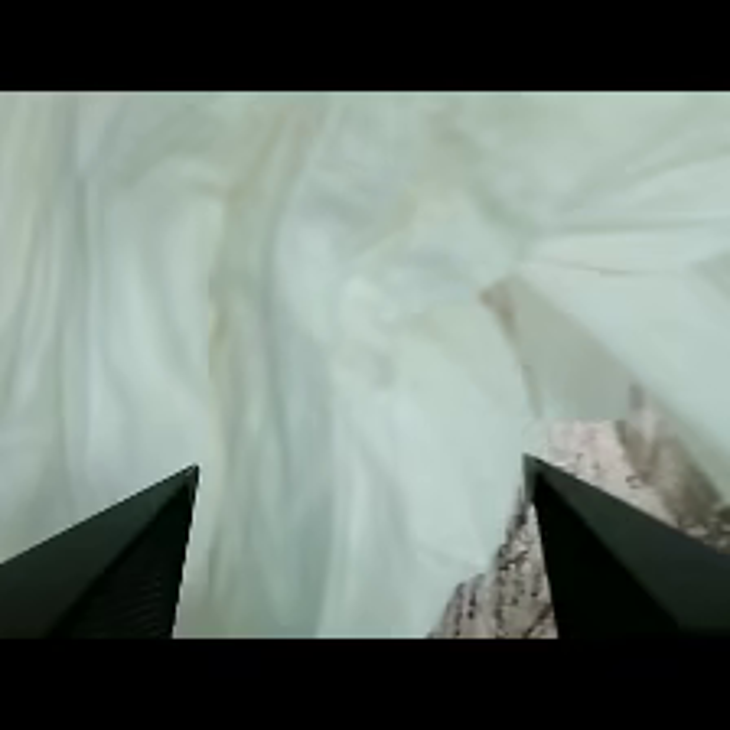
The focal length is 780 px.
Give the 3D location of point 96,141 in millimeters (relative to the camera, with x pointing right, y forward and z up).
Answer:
(-106, 340, 102)

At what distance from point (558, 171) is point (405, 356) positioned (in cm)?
9.9

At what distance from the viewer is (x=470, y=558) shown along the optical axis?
33.3cm

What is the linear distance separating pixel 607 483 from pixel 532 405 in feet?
0.150

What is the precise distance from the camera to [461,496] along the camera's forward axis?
0.333m

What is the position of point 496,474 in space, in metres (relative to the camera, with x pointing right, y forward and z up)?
(0.067, 0.334, -0.041)

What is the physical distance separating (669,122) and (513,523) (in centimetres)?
17.6

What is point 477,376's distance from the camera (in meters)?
0.332

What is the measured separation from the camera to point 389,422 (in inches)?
13.19

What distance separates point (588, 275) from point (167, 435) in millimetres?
191

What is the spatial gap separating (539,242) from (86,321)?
0.197 m

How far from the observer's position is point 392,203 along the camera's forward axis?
32.6cm

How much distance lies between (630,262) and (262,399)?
0.536 feet

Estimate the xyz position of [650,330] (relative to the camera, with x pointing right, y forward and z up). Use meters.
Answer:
(0.127, 0.321, 0.019)

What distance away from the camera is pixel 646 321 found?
0.321 metres

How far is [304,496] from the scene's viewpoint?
335mm

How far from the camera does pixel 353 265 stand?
32.8 cm

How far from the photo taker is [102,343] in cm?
34.4
